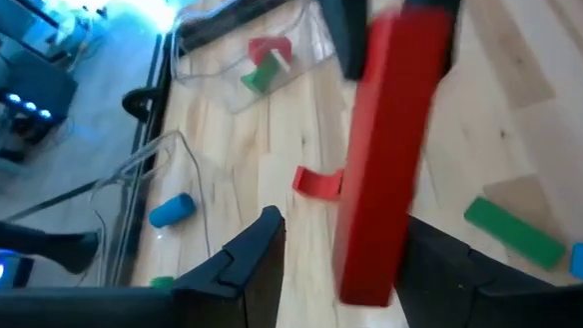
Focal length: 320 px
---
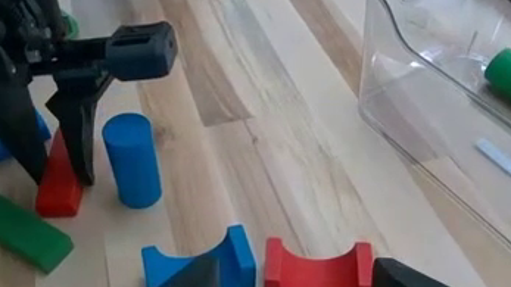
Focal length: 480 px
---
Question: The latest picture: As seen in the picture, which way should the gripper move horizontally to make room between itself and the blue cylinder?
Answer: right

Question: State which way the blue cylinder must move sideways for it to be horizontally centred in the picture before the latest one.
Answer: right

